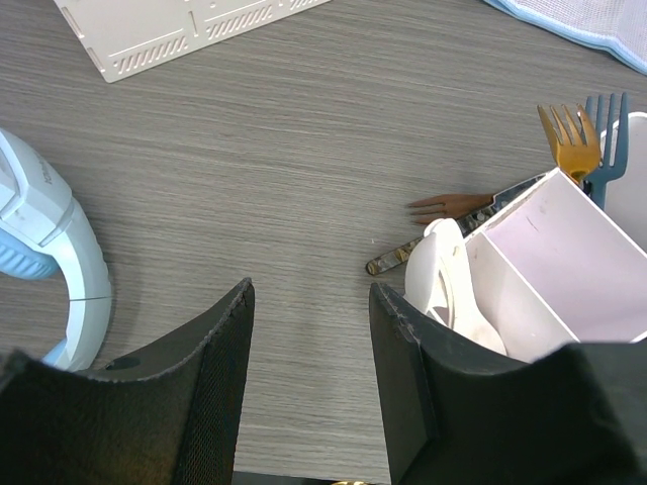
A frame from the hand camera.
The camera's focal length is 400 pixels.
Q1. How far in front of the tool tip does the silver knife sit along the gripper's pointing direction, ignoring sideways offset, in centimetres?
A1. 13.8 cm

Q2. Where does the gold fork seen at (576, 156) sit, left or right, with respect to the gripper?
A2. Right

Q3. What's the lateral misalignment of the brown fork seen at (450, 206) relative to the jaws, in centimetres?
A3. 10.9 cm to the right

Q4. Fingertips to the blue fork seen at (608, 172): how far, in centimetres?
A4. 18.5 cm

